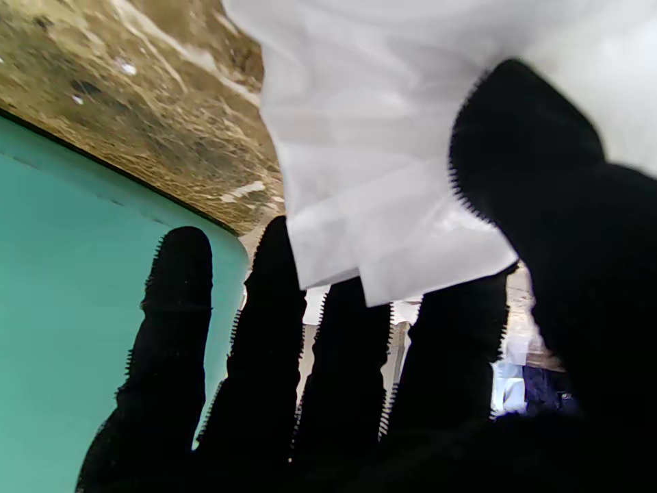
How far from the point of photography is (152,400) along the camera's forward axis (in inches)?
3.35

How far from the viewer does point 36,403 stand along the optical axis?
142 mm

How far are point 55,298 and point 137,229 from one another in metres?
0.046

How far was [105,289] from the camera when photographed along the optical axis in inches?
6.55

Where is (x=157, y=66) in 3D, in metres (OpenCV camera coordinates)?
(-0.048, -0.050, 0.103)

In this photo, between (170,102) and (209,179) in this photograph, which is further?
(209,179)

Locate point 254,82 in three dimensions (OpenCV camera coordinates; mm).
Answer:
(-20, -44, 100)

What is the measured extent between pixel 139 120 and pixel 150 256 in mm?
75

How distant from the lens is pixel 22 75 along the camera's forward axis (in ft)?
0.388

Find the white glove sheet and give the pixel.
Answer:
[380,172]

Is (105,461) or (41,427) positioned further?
(41,427)

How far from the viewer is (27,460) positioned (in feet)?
0.452

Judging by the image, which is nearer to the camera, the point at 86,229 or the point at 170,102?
the point at 170,102

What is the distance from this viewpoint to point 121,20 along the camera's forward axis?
0.291 feet

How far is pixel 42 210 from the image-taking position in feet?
0.487

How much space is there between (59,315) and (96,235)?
0.119ft

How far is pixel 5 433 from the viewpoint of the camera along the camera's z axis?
0.440 ft

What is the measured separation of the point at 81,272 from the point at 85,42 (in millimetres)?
98
